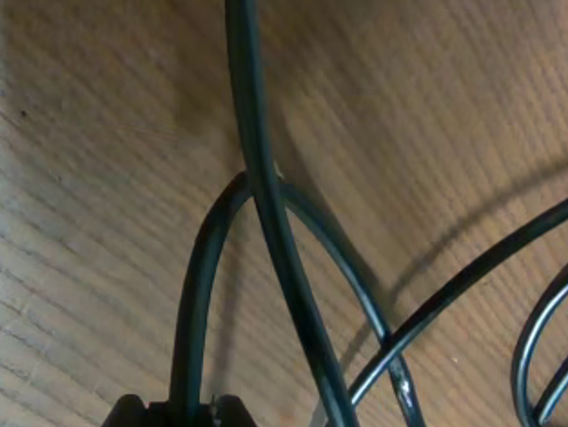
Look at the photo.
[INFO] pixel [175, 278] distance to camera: 0.144 metres
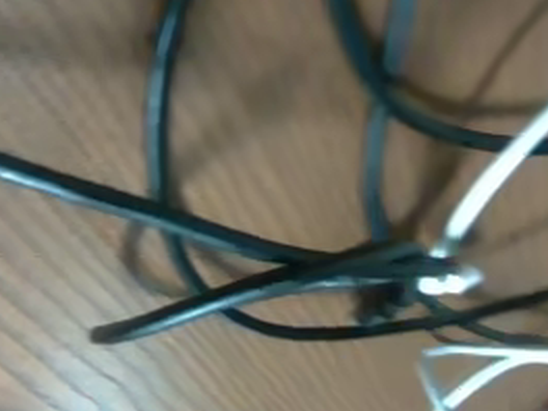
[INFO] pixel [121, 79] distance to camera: 0.135 metres
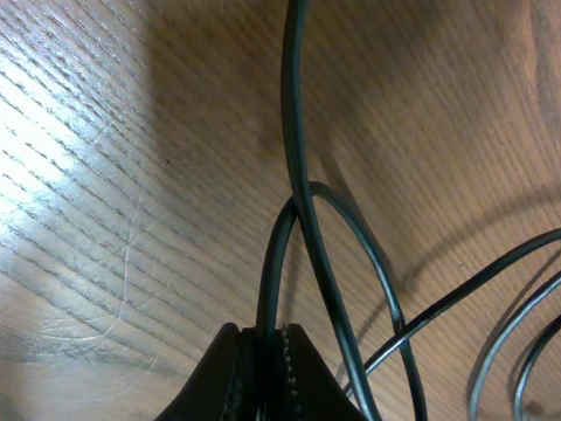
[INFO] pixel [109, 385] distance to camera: 0.157 metres
